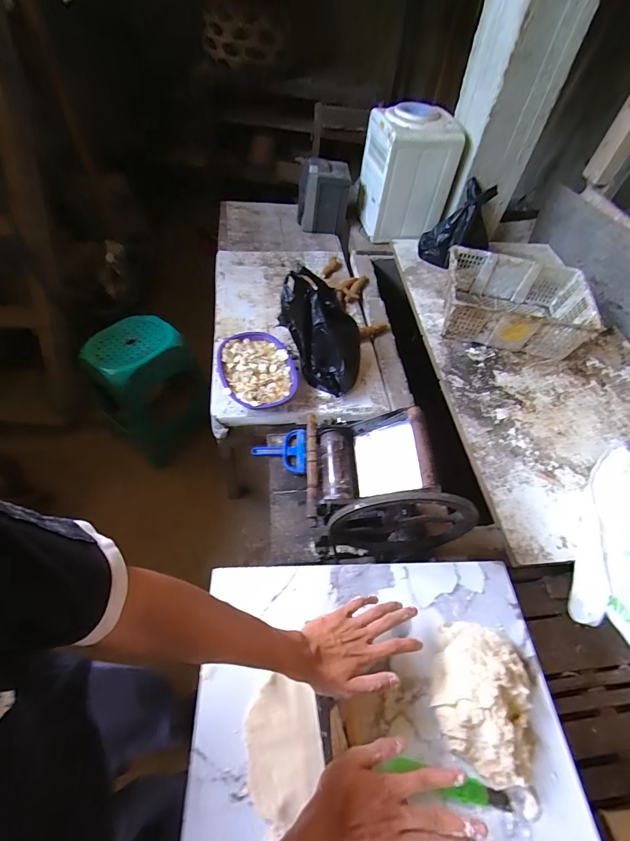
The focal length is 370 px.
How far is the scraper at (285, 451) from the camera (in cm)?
99.1
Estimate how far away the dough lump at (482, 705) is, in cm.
49.7
